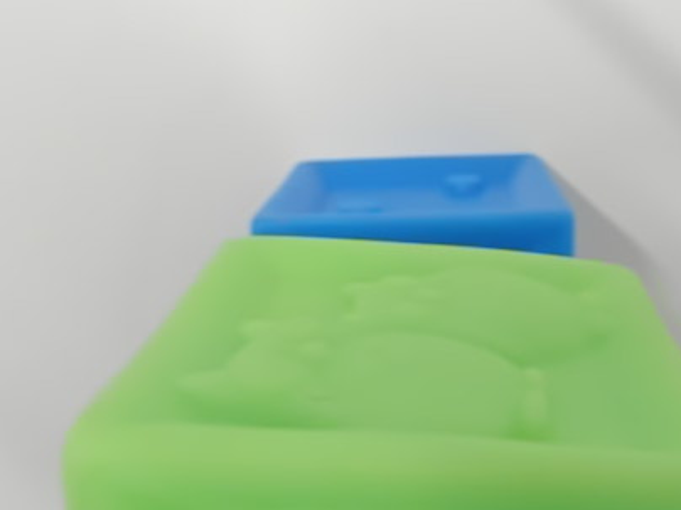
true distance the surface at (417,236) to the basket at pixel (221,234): no basket in view
smaller-looking blue cube pixel: (418,202)
